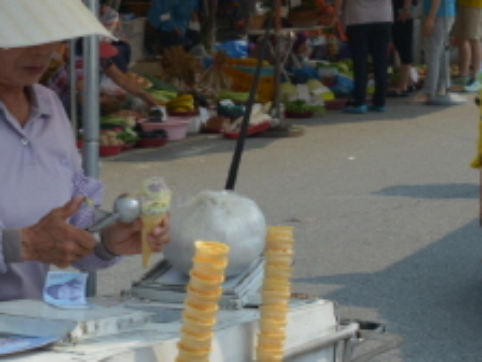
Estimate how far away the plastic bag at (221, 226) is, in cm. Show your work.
Edges: (163, 245), (265, 244)
True size ≈ 21.3 cm
Apparent size = √((265 − 163)² + (245 − 244)²) = 102 px
Focal length ≈ 1330 px
Distance from the camera = focal length × true size / apparent size = 1330 × 21.3 / 102 = 277.7 cm
